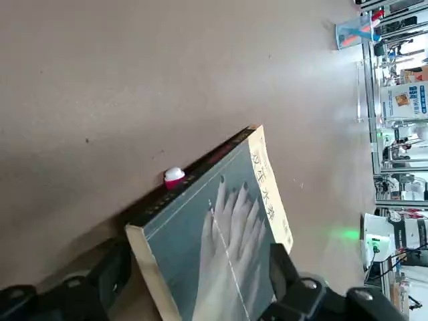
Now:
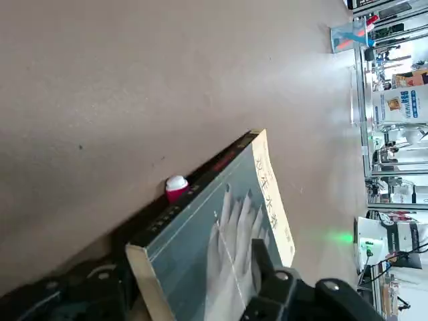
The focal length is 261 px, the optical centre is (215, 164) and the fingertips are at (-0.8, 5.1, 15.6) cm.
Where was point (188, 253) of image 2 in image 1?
[183, 235]
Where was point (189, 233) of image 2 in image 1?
[184, 217]
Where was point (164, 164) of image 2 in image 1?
[163, 157]
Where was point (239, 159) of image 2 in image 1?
[234, 153]
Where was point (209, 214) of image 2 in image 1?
[204, 202]
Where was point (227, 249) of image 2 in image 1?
[221, 235]
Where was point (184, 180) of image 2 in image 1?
[181, 172]
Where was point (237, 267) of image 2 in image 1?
[231, 252]
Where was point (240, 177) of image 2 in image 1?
[235, 170]
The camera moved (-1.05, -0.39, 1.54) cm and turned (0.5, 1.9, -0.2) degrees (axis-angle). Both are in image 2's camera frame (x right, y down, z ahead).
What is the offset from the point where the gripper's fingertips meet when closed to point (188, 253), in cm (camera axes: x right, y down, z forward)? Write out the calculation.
In image 1: (183, 235)
Lens distortion: small
With the camera's turn undone = (183, 235) rotated by (-0.5, -1.9, 0.2) degrees = (174, 238)
Shift in y = 238 - 253 = -15 px
Pixels from centre = 238 - 164 = 74 px
Depth = (focal length × move down - pixels from centre × move ahead) / shift = (261 × (-0.39) - 74 × 1.54) / (-15) = (-101.79 - 113.96) / (-15) = -215.75 / (-15) = 14.4 cm
Right of the camera = (x - centre x) × depth / focal length = (188 - 215) × 14.4 / 261 = -1.5 cm
Down from the camera = (y - centre y) × depth / focal length = (253 - 164) × 14.4 / 261 = 4.9 cm
From the fingertips = (right, down, depth) - fingertips = (-1.5, 4.9, 14.4) - (-0.8, 5.1, 15.6) = (-0.7, -0.2, -1.2) cm
Is that point where the fingertips would close? yes
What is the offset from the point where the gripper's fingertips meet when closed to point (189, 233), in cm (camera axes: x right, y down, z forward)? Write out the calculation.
In image 1: (184, 217)
Lens distortion: small
With the camera's turn undone = (184, 217) rotated by (-0.5, -1.9, 0.2) degrees = (175, 219)
Shift in x = 175 - 189 = -14 px
Pixels from centre = 175 - 215 = -40 px
Depth = (focal length × move right - pixels from centre × move ahead) / shift = (261 × (-1.05) - (-40) × 1.54) / (-14) = (-274.05 - (-61.6)) / (-14) = -212.45 / (-14) = 15.2 cm
Right of the camera = (x - centre x) × depth / focal length = (189 - 215) × 15.2 / 261 = -1.5 cm
Down from the camera = (y - centre y) × depth / focal length = (233 - 164) × 15.2 / 261 = 4.0 cm
From the fingertips = (right, down, depth) - fingertips = (-1.5, 4.0, 15.2) - (-0.8, 5.1, 15.6) = (-0.7, -1.1, -0.4) cm
Is that point where the fingertips would close? maybe
